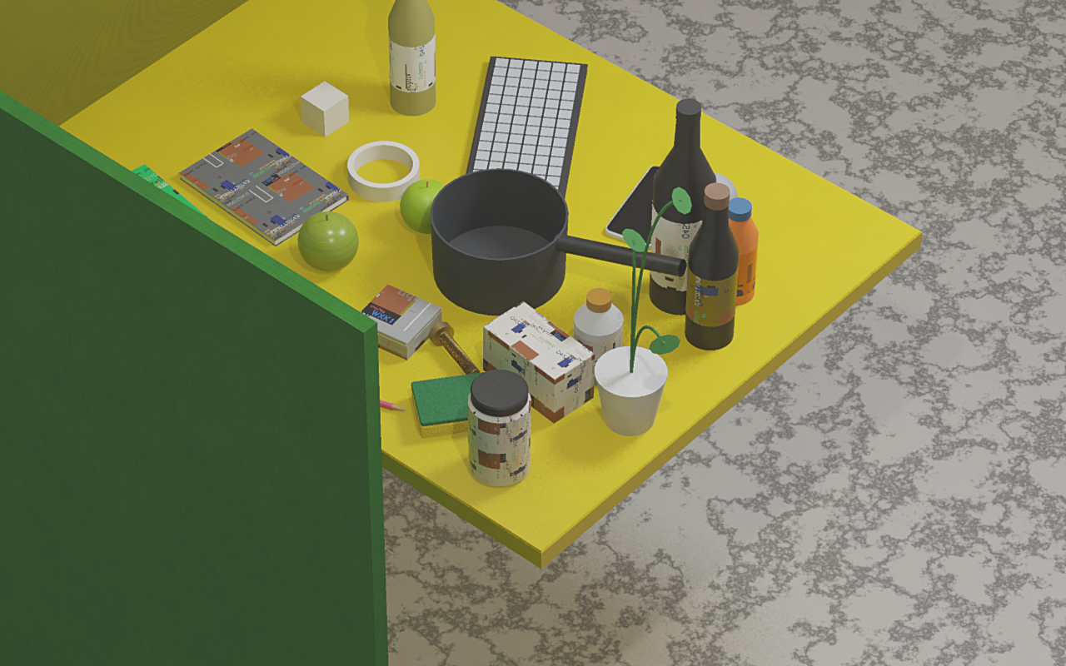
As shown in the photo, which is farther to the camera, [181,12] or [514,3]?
[514,3]

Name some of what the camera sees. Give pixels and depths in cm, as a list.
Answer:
- bottle [712, 275]: 416.7 cm

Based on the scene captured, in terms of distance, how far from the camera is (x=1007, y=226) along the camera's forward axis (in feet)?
17.913

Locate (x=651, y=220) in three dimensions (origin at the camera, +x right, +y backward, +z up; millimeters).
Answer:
(150, -4411, 142)

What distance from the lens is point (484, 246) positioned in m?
4.379

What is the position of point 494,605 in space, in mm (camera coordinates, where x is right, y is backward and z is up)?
(-54, -4875, -380)

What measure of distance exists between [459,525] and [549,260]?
818mm

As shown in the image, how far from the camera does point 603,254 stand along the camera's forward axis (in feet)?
13.866

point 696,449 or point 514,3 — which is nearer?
point 696,449

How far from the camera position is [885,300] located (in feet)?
17.502

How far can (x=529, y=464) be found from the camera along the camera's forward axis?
4086 millimetres

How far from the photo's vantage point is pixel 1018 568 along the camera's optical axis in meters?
4.933

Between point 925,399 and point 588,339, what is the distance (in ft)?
3.768

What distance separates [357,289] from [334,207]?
0.509 ft

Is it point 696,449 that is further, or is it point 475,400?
point 696,449

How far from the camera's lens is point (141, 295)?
3.716 m

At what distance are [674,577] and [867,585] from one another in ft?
0.885

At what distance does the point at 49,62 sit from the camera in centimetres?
447.3
